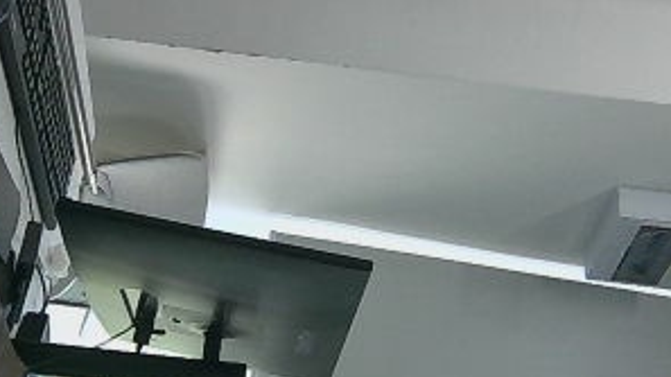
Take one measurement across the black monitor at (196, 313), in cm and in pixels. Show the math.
Actual size ≈ 30.8 cm
Opposite edges: (86, 291), (342, 344)
Size in the image = √((342 − 86)² + (344 − 291)²) = 261 px
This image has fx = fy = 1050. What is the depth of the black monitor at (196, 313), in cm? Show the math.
Depth = focal length × actual size ÷ size in the image = 1050 × 30.8 ÷ 261 = 123.9 cm
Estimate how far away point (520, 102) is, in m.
2.373
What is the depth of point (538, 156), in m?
2.519
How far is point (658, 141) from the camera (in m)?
2.410
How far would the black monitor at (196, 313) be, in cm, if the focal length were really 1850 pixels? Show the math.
Depth = focal length × actual size ÷ size in the image = 1850 × 30.8 ÷ 261 = 218.3 cm
